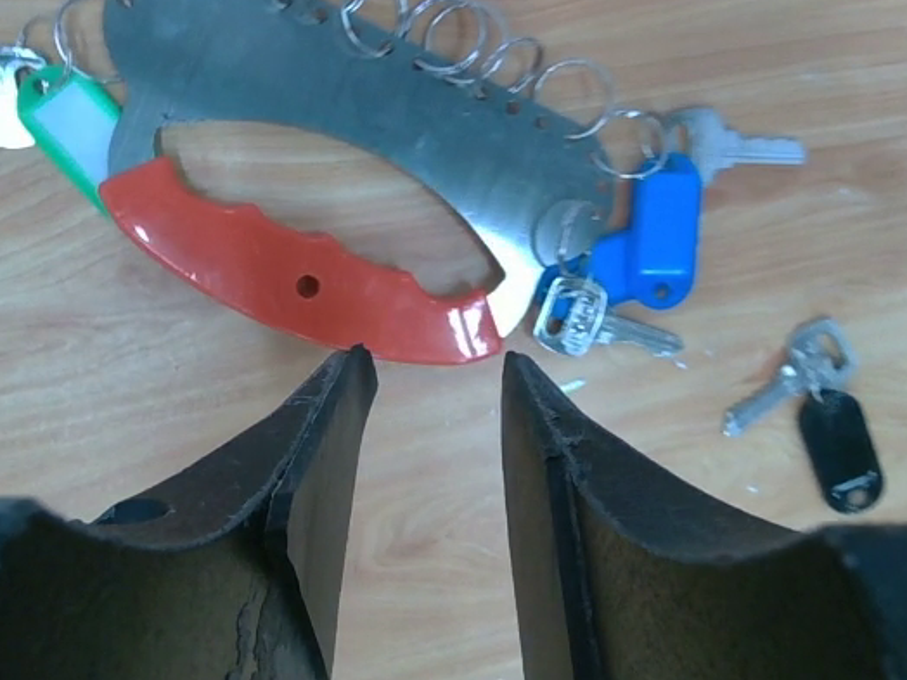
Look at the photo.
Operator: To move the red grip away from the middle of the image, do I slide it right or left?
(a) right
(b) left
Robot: b
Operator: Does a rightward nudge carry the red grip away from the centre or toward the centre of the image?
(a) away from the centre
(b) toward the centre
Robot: b
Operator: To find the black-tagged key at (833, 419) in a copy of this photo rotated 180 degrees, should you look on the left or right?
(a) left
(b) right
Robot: a
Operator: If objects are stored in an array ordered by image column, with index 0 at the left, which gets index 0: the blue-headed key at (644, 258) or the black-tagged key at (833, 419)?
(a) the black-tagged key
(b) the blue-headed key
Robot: b
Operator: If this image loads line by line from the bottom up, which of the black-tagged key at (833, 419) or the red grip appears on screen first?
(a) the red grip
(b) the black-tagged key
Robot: b
